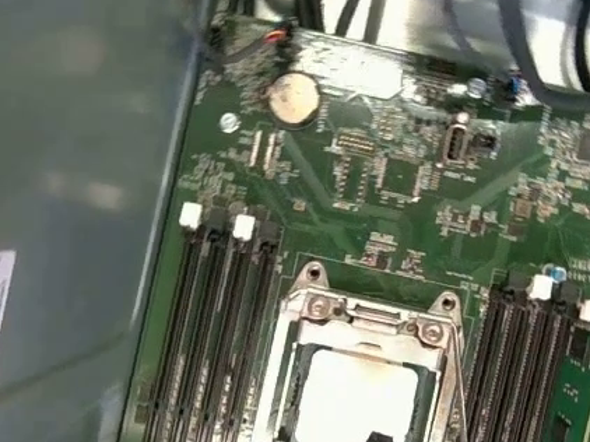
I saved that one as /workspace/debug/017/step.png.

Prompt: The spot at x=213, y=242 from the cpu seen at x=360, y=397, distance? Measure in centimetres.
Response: 8.4 centimetres

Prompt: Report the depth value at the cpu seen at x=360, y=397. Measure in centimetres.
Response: 21.4 centimetres

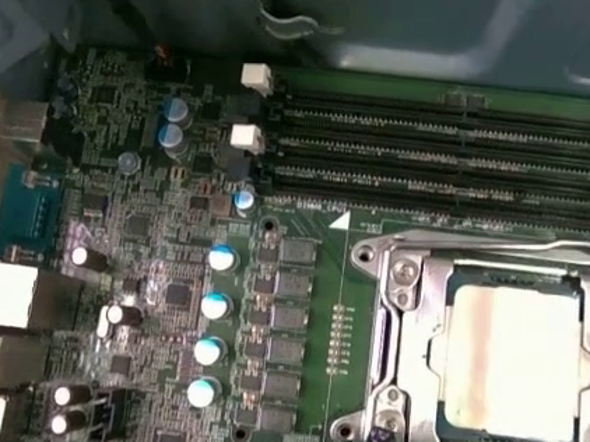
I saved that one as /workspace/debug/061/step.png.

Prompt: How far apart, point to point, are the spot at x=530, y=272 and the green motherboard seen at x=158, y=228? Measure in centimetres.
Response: 12.1 centimetres

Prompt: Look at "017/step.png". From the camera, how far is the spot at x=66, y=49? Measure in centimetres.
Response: 13.0 centimetres

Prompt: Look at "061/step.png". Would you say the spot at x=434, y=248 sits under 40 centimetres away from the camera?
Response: Yes

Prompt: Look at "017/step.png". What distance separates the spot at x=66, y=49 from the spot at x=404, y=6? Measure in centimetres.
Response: 16.0 centimetres

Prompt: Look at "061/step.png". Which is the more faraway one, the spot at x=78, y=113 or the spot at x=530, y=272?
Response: The spot at x=78, y=113

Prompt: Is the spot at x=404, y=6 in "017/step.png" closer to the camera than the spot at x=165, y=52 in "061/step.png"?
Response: No

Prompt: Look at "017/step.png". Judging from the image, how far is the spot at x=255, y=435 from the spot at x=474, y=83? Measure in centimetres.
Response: 16.9 centimetres

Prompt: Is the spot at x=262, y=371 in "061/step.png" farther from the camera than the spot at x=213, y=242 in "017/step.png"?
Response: No

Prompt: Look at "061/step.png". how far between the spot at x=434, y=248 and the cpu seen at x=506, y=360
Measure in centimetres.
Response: 4.1 centimetres

